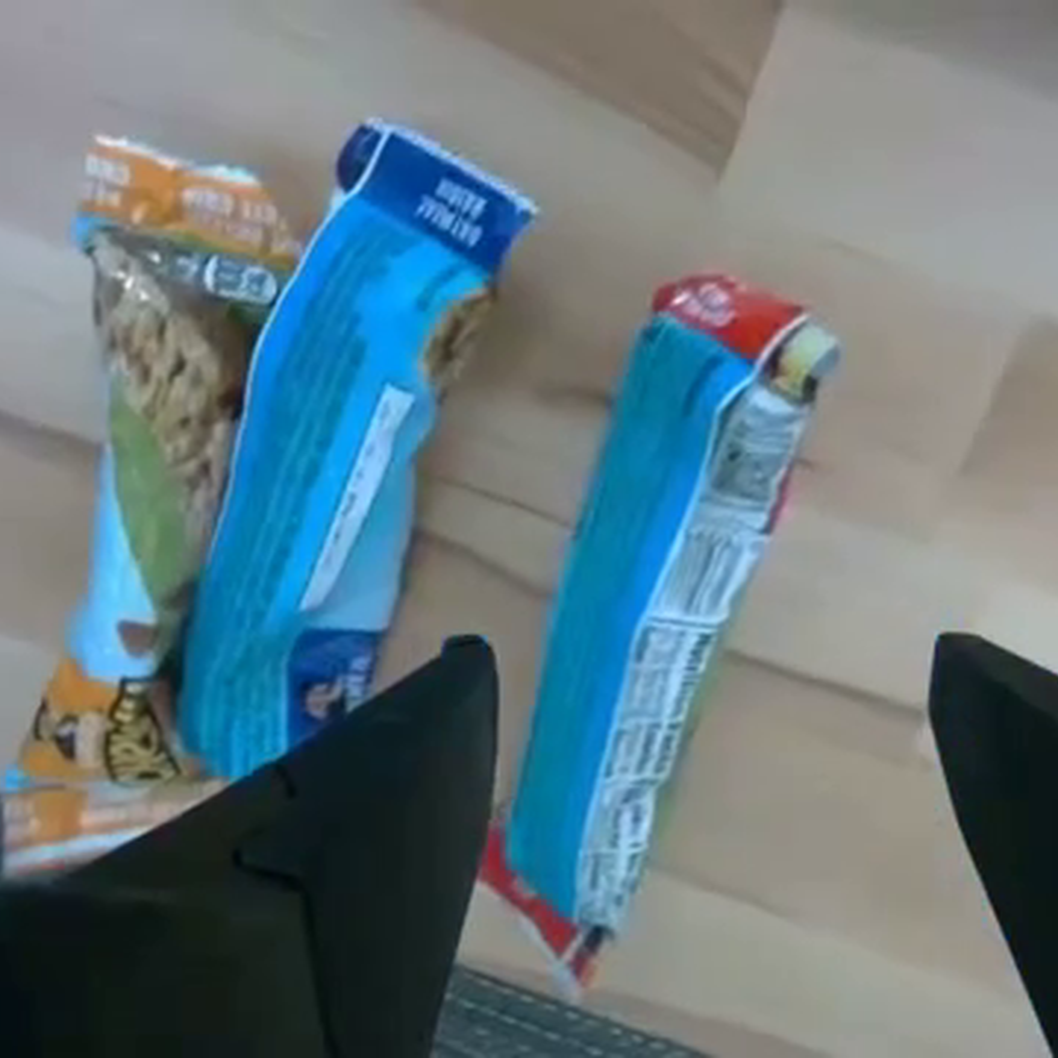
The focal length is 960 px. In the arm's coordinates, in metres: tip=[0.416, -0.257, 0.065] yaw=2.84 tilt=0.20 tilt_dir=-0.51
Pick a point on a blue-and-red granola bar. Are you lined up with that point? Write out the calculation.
Blue-and-red granola bar: at (659, 601)
Spot straight below the gripper: (770, 548)
Error right in the picture ≈ -0.017 m
Error up in the picture ≈ -0.009 m
Picture right, in the arm's axes = (cos(yaw), sin(yaw)) = (cos(2.84), sin(2.84)) = (-0.955, 0.297)
Picture up, in the arm's axes = (-sin(yaw), cos(yaw)) = (-0.297, -0.955)
Move = error right × picture right + error up × picture up = -0.017 × (-0.955, 0.297) + (-0.009) × (-0.297, -0.955) = (0.019, 0.004) m
Goal = tip + move = (0.416, -0.257) + (0.019, 0.004) = (0.435, -0.253) m
Length of the move = √(0.019² + 0.004²) = 0.019 m
Lined up (within 0.02 m)? 0.019 < 0.02, so yes
